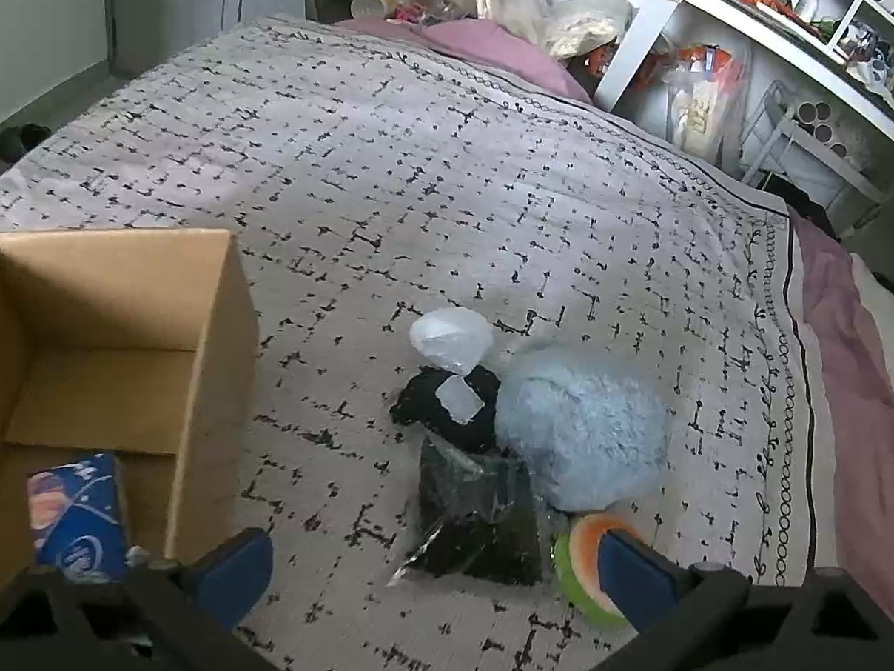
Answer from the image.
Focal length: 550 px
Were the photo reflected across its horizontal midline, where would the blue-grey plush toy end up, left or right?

Right

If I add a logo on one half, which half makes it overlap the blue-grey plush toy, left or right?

Right

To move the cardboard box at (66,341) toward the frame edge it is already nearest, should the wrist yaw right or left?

Right

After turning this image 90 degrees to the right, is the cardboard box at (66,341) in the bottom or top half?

Top

